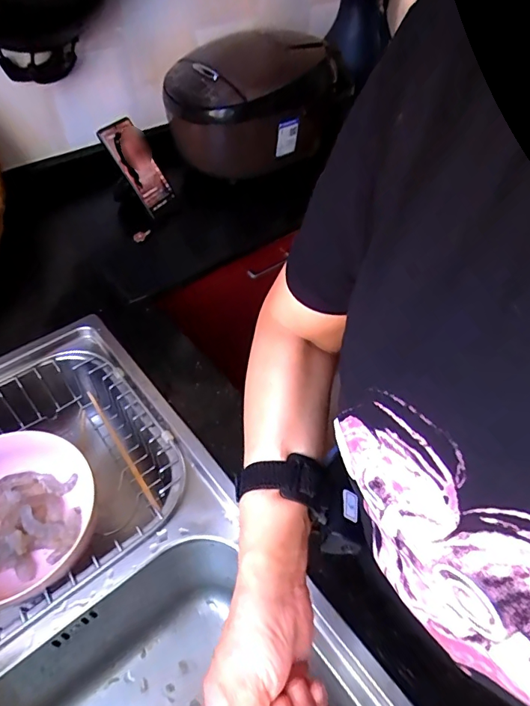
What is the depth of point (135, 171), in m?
0.769
